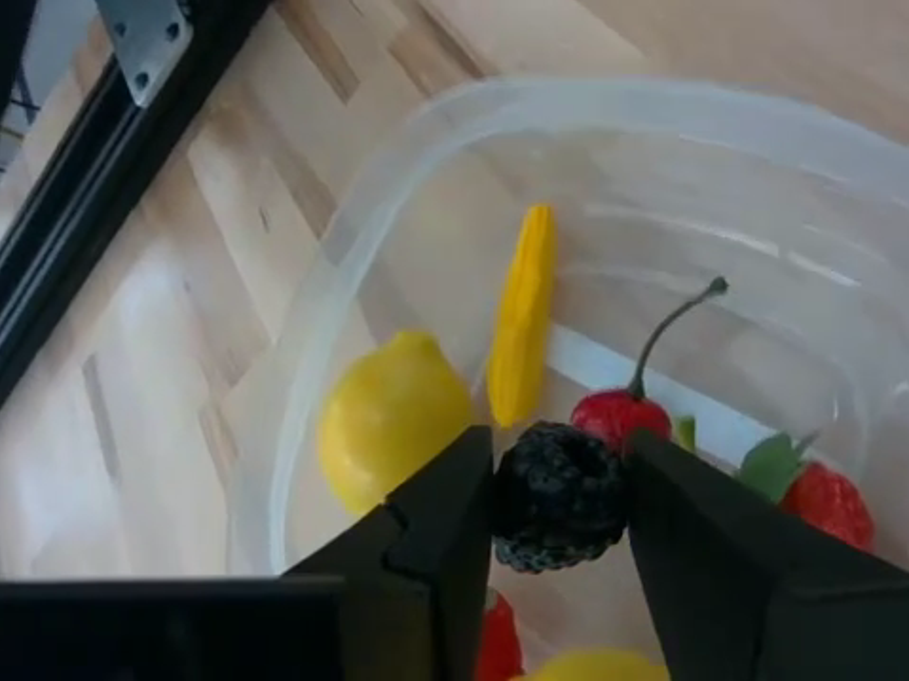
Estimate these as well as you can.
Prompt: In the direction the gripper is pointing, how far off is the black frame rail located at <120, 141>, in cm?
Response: Approximately 24.1 centimetres.

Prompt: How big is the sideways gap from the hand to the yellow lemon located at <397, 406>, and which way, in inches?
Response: 1.5 inches left, more or less.

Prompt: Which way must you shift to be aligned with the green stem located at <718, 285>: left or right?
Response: Hmm, right.

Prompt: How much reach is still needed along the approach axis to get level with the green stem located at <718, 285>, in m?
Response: I'd say 0.061 metres.

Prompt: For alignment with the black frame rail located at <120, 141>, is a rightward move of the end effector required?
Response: no

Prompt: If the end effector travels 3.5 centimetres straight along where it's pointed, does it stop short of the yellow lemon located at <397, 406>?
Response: yes

